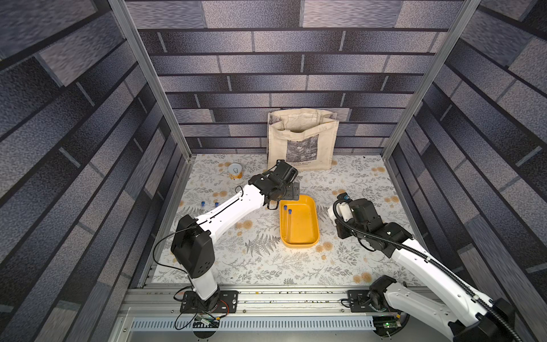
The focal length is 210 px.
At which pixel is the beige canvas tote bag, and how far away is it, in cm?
(301, 139), 95.0 cm
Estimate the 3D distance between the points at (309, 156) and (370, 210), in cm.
52.5
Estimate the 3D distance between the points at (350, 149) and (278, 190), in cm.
81.6
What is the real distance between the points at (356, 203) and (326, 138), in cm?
47.9
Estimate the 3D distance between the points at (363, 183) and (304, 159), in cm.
33.8
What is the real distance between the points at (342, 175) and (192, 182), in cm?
81.5
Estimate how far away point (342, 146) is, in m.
1.244
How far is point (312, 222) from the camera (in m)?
0.951
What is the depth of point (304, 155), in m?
1.057
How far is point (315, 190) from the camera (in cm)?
107.7
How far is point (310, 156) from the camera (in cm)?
107.2
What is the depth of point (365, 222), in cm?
59.9
